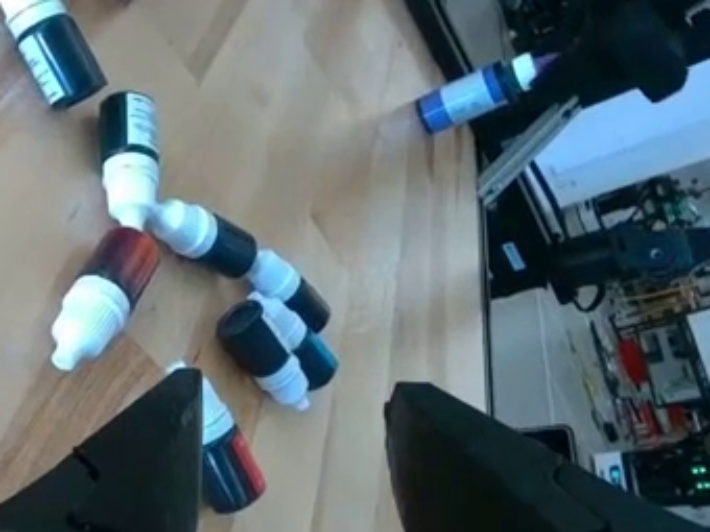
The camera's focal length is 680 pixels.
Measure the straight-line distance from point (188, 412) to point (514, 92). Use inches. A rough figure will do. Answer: 20
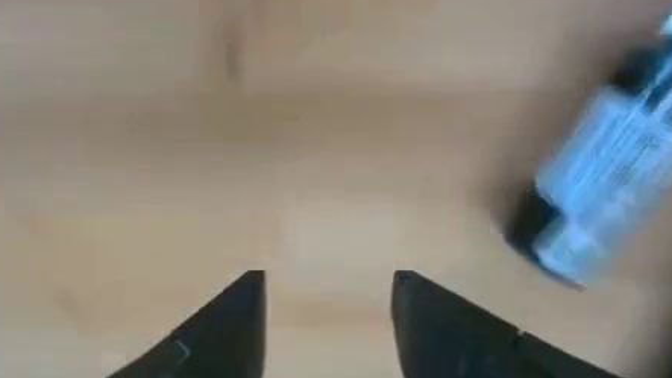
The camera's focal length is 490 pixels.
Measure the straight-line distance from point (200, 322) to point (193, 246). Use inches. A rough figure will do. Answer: 4
